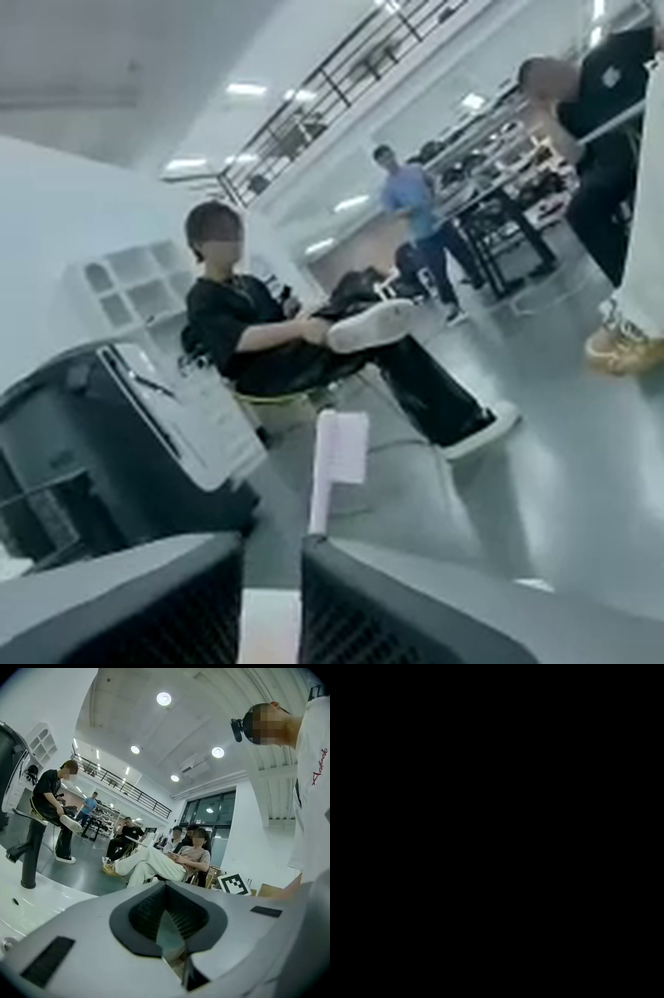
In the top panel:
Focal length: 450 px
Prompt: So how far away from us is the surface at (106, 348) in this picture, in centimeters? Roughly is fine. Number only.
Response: 170

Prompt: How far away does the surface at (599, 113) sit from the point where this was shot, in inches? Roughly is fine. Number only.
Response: 64

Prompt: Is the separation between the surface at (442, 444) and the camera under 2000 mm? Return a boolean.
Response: True

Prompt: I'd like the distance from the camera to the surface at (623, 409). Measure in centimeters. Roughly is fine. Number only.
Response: 115

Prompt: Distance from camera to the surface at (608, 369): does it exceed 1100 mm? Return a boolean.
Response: False

